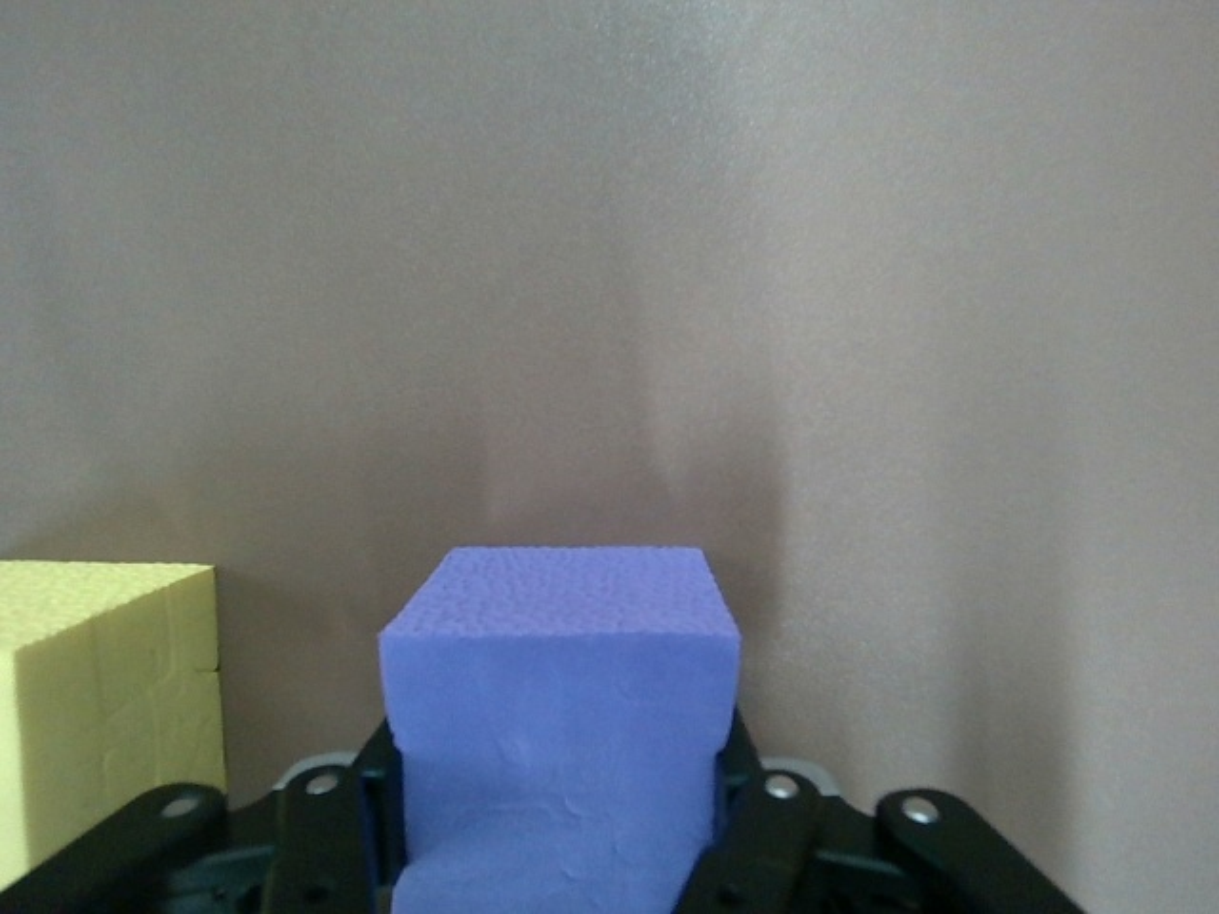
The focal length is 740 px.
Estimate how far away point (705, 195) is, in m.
0.168
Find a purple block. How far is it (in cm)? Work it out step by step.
Location: (560, 680)
Endpoints: (393, 730), (726, 730)
Apparent size = 726 - 393 = 333 px
Physical size: about 5.6 cm
Depth = focal length * physical size / apparent size = 740 * 5.6 / 333 = 12.4 cm
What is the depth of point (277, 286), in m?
0.175
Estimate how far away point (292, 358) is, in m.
0.176
